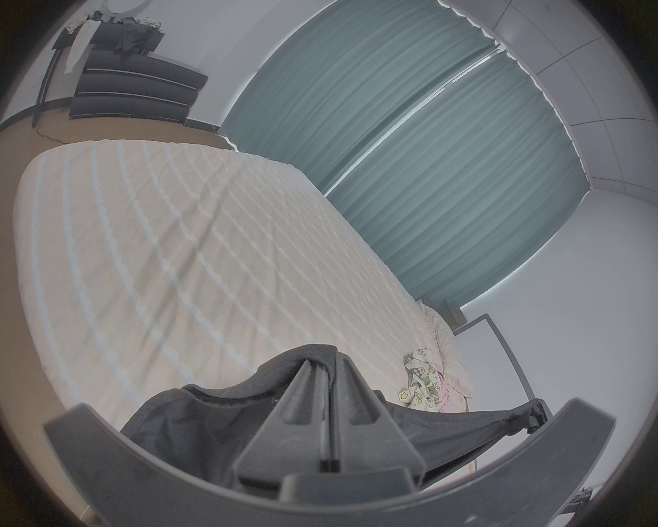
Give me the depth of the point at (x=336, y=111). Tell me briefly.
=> From the lens, the point at (x=336, y=111) is about 130 cm away.
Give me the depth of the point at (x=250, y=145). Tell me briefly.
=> From the lens, the point at (x=250, y=145) is about 164 cm away.
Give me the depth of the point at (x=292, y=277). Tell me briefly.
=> From the lens, the point at (x=292, y=277) is about 48 cm away.
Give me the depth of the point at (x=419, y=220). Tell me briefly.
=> From the lens, the point at (x=419, y=220) is about 145 cm away.
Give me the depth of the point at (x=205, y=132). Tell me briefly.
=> From the lens, the point at (x=205, y=132) is about 149 cm away.
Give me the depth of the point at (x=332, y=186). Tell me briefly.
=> From the lens, the point at (x=332, y=186) is about 156 cm away.
